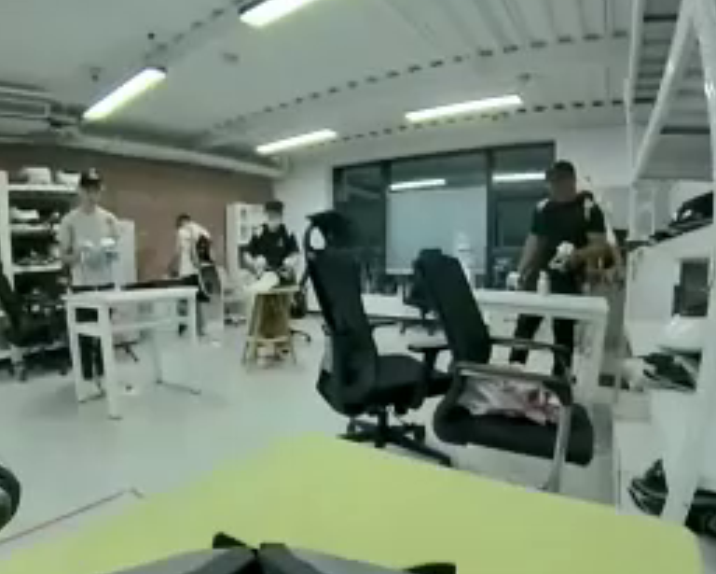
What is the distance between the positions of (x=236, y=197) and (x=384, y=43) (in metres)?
3.192

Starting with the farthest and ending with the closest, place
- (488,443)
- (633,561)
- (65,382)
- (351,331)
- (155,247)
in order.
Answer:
(155,247) → (65,382) → (351,331) → (488,443) → (633,561)

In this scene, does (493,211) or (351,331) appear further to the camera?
(493,211)

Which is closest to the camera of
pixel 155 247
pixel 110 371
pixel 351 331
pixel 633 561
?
pixel 633 561

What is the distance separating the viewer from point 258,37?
334.1cm

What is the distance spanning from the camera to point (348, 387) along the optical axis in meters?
1.689

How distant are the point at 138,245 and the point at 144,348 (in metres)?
1.364

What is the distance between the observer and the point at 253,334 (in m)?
3.533

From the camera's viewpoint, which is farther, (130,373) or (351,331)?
(130,373)

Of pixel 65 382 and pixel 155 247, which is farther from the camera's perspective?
pixel 155 247

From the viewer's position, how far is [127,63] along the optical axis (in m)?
3.310

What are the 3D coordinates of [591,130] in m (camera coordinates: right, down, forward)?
(2.837, -1.895, 4.943)

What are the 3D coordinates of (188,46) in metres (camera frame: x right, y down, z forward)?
(-1.278, -2.003, 3.079)

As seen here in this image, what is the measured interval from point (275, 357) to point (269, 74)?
2.861 metres

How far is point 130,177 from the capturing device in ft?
15.192

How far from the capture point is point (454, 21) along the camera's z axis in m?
3.296

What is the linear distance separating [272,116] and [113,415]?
159.05 inches

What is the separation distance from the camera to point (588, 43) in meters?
3.442

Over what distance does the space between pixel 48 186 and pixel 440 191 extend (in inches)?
177.04

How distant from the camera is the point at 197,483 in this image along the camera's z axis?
0.514 metres

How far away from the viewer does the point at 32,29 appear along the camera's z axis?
7.890 ft

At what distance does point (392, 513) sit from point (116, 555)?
1.069ft

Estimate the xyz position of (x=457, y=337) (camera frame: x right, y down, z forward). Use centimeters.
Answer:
(32.2, 15.8, 138.0)
